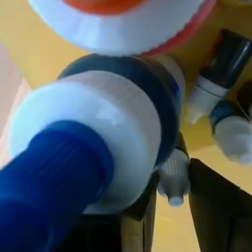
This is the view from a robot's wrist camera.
What is the Euclidean distance between the tiny white-capped dropper bottle at pixel (173, 176) and the blue-capped bottle at pixel (95, 141)? Roughly is fine. Answer in a sentence.
=> Going straight from the tiny white-capped dropper bottle at pixel (173, 176) to the blue-capped bottle at pixel (95, 141) covers 6 centimeters.
What is the Euclidean distance between point (215, 231) and point (244, 56)? Roughly is fine. Answer in a sentence.
=> Going straight from point (215, 231) to point (244, 56) covers 7 centimeters.
What is the Euclidean distance between point (168, 112) and point (19, 81)? Roughly is fine. Answer in a sentence.
=> Going straight from point (168, 112) to point (19, 81) covers 11 centimeters.
What is the Euclidean distance between point (211, 151) and point (226, 134)? Roughly is fine. Answer in a sentence.
=> Going straight from point (211, 151) to point (226, 134) covers 5 centimeters.
